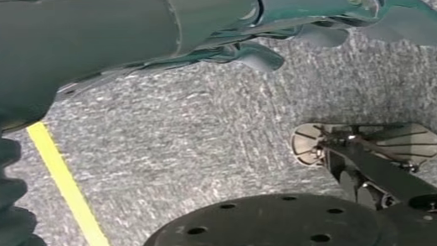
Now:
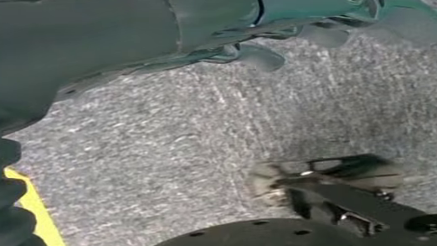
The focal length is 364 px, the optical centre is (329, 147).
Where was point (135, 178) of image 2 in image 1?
[146, 131]
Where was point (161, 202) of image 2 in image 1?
[170, 157]
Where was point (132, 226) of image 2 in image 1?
[142, 176]
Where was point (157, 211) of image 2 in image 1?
[166, 164]
